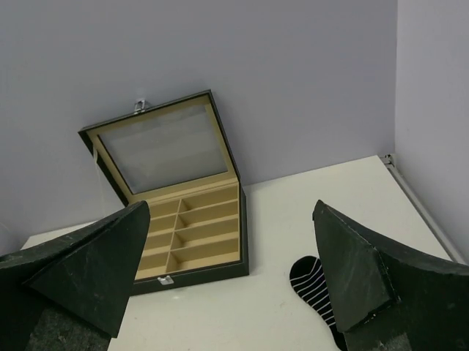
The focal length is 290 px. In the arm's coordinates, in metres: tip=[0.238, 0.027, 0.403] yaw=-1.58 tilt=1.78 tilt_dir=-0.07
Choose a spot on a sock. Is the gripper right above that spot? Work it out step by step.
Sock: at (306, 274)
Spot straight below the gripper: below the image
Offset right in the image ~ 0.009 m
Offset up in the image ~ 0.206 m
Image right, in the arm's axes = (cos(yaw), sin(yaw)) = (cos(-1.58), sin(-1.58)) = (-0.009, -1.000)
Image up, in the arm's axes = (-sin(yaw), cos(yaw)) = (1.000, -0.009)
Move = offset right * image right + offset up * image up = 0.009 * (-0.009, -1.000) + 0.206 * (1.000, -0.009) = (0.206, -0.011) m
Goal = tip + move = (0.238, 0.027) + (0.206, -0.011) = (0.444, 0.016) m
Distance to move = sqrt(0.206**2 + (-0.011)**2) = 0.206 m
Lined up (within 0.02 m)? 0.206 >= 0.02, so no
